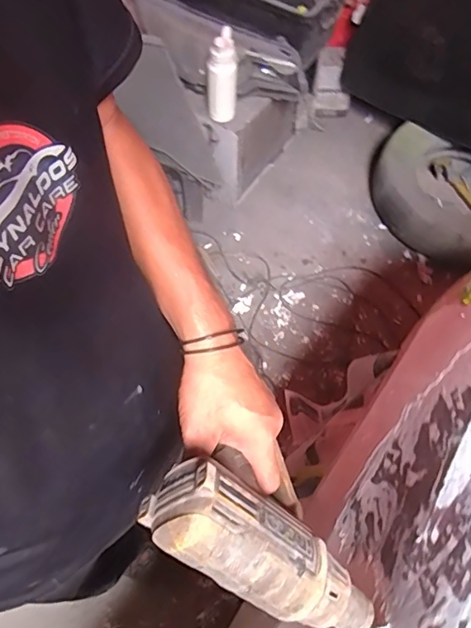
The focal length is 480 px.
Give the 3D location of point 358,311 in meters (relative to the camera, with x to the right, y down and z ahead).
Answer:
(0.425, -0.010, 1.671)

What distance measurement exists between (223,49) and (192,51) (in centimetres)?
19.0

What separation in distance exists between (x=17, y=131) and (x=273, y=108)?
1.596m

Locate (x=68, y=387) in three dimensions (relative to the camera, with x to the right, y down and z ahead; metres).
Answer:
(-0.107, 0.047, 0.311)

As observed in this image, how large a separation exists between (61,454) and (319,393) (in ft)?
4.370

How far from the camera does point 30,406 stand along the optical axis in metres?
0.292

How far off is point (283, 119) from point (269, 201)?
314 mm

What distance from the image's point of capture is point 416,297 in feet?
5.614

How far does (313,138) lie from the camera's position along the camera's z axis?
2063mm

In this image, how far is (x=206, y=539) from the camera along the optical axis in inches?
13.04

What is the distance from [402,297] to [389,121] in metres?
0.766

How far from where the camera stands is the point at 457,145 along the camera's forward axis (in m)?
1.852

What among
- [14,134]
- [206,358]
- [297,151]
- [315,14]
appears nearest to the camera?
[14,134]

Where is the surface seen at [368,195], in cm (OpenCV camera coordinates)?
(53.2, -47.3, 192.6)

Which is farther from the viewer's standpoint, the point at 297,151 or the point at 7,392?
the point at 297,151

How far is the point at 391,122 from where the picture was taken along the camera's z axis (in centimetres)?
197.0

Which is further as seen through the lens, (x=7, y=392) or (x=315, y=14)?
(x=315, y=14)

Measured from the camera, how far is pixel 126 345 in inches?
14.45

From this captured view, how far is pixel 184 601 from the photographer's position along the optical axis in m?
1.240

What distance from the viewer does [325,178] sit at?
197.9 cm

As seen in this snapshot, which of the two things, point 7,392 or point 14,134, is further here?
point 7,392

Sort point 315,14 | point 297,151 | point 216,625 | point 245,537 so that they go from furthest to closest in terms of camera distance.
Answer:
point 297,151
point 315,14
point 216,625
point 245,537

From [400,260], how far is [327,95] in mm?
783
